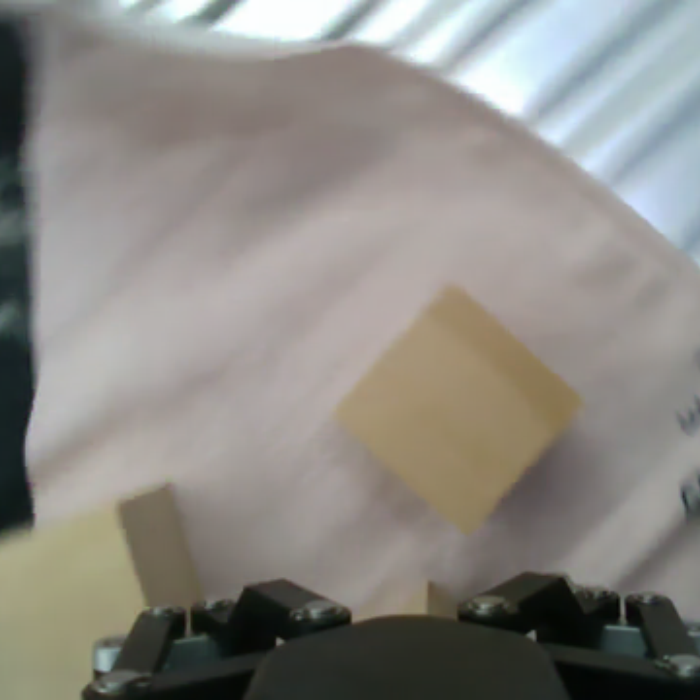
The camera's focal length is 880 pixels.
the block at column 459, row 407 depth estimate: 283mm
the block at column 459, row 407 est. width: 58mm
